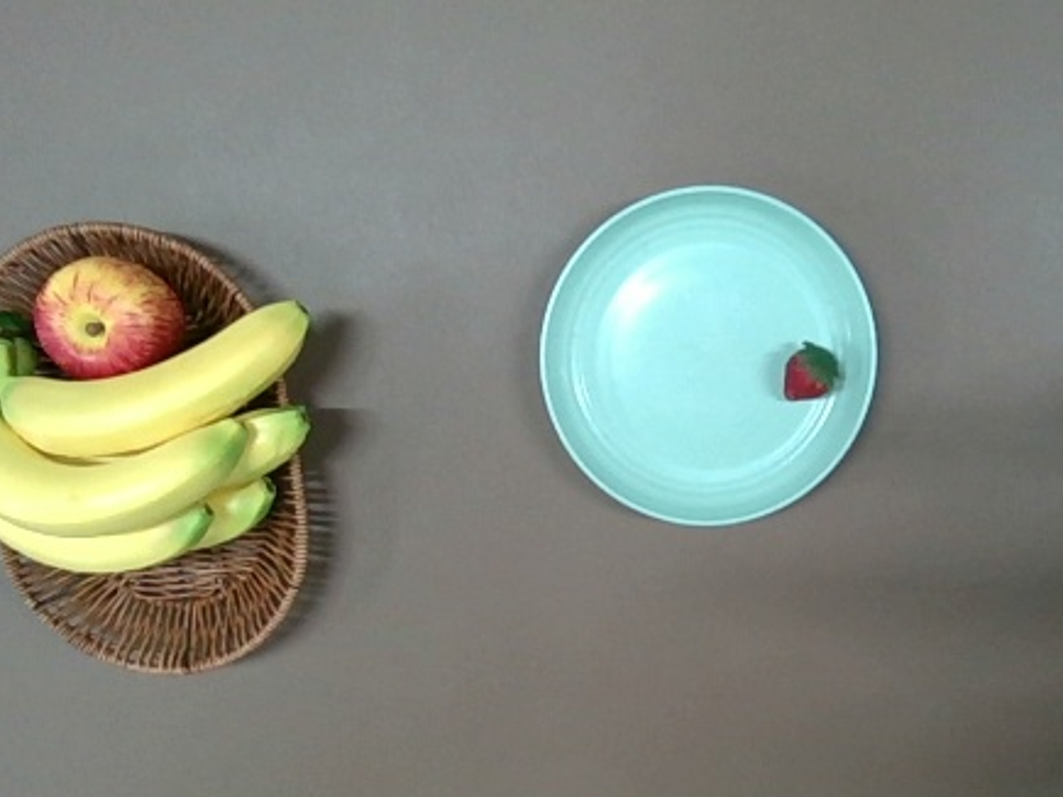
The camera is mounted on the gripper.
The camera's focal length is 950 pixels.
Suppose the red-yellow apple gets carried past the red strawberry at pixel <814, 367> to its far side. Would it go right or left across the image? Right
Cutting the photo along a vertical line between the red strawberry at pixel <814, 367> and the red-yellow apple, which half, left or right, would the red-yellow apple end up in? Left
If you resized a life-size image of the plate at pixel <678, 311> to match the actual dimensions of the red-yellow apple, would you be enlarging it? No
